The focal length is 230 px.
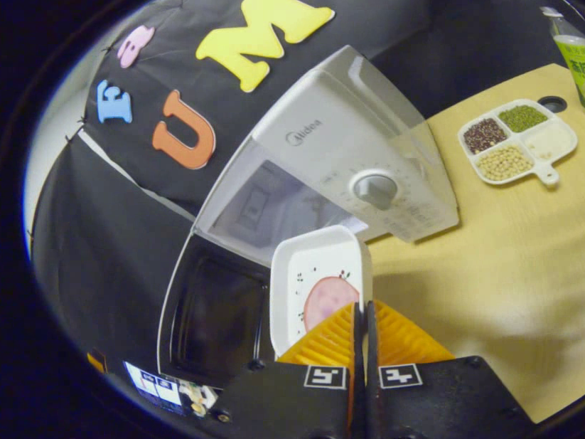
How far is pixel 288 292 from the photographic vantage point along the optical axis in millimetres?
255

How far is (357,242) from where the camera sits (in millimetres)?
169

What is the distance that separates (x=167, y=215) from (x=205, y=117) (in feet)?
1.545

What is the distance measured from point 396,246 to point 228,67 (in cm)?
69.6

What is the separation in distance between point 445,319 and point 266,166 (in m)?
0.289

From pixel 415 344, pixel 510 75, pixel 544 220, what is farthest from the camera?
pixel 510 75

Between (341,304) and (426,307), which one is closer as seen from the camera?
(341,304)

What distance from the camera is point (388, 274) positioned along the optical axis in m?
0.294

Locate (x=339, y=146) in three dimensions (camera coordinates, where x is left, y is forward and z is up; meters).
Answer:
(-0.036, 0.174, 0.068)

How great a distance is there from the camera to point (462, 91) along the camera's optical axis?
0.355 metres

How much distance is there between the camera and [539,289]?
0.109 meters

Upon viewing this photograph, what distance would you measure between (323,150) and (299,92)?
0.201 feet

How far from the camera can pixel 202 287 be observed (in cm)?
38.6

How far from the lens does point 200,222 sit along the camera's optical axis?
39.2 centimetres

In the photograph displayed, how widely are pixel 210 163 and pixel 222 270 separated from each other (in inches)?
19.88

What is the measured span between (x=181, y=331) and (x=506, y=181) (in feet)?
1.806

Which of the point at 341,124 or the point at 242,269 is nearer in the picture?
the point at 341,124

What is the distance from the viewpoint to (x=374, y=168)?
18.4cm

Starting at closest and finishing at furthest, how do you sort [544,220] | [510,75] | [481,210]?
[544,220], [481,210], [510,75]

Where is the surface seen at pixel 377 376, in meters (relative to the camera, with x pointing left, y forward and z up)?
(-0.026, 0.062, -0.068)

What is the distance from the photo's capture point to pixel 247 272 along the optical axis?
444 mm

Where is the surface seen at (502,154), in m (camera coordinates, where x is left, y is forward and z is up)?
(-0.272, 0.194, 0.102)

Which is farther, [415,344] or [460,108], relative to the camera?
[460,108]
